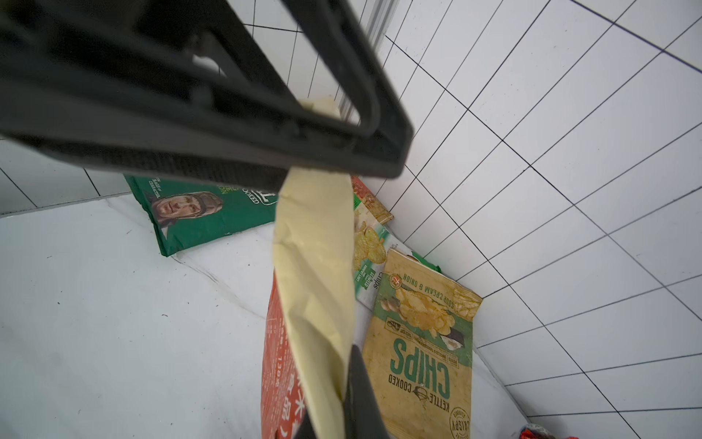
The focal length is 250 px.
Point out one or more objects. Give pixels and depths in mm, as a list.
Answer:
- tan sour cream CHIPS bag (421,342): 447 mm

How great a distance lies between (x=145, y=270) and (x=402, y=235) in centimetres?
52.6

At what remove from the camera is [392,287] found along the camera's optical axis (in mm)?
492

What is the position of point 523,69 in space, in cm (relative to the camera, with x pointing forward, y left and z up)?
(36.0, -26.8, 20.5)

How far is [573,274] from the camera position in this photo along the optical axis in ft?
1.24

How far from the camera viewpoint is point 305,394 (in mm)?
65

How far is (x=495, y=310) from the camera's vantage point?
49.0cm

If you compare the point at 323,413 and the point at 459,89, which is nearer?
the point at 323,413

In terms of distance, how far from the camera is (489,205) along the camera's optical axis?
44.8 cm

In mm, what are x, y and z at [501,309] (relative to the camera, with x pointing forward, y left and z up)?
(480, -314, -164)

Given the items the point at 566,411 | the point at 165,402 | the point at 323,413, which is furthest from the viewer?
the point at 566,411

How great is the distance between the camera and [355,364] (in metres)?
0.08

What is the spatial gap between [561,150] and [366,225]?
357 millimetres

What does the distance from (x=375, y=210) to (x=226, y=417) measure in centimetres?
45.8

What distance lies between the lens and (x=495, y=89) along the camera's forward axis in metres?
0.39

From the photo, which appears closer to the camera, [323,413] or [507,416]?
[323,413]

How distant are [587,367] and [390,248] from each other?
1.197ft

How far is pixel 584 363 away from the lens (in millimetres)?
399
